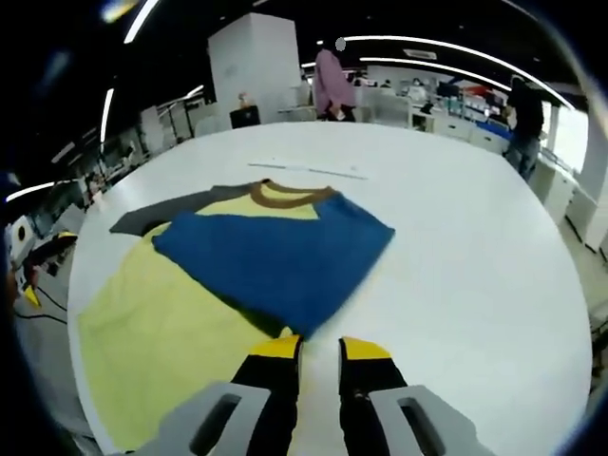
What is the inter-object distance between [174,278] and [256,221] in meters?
0.125

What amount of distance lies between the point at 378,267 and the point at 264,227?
0.450 ft

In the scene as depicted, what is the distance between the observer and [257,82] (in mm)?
2052

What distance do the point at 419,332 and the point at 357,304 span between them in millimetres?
57

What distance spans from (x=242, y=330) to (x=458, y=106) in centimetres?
614.4

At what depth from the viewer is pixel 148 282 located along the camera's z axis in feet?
0.606

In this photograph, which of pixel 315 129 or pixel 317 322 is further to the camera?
pixel 315 129

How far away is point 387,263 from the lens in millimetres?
186

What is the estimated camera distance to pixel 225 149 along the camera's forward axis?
64.1cm

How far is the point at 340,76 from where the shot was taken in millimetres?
1284

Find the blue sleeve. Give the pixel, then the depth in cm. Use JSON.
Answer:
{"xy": [275, 256], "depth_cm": 19.6}

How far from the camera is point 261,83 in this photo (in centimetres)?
207.6

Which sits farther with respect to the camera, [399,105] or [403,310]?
[399,105]

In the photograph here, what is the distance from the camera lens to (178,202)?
1.127 feet

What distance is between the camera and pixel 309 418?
0.304ft

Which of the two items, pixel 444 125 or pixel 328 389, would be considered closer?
pixel 328 389

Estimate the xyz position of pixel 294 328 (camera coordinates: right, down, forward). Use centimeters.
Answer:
(-1.5, 6.1, 13.8)

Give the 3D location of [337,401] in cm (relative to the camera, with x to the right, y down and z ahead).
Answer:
(1.5, 10.2, 10.2)
